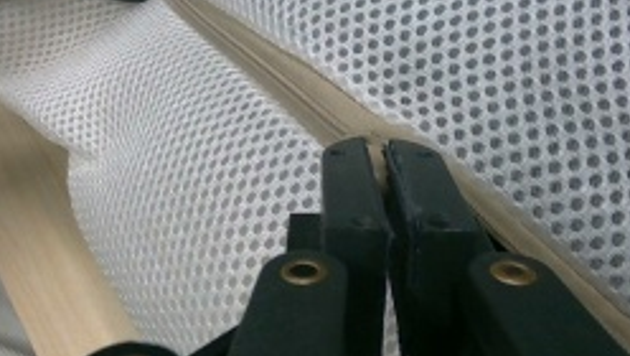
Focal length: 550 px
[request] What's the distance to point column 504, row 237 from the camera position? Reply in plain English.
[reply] About 9.8 cm.
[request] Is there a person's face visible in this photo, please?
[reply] No, there isn't one.
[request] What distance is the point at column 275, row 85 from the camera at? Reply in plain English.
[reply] Approximately 16.6 cm.
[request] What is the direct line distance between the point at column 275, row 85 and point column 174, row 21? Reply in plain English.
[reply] approx 6.0 cm
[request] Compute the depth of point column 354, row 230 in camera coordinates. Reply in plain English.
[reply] 7.6 cm, roughly.
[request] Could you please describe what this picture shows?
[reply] A black two-fingered gripper is positioned over a beige zipper-like strip running between areas of white mesh fabric, with a beige band at the left.
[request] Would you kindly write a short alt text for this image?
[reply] Black gripper fingers at a beige seam in white mesh fabric.
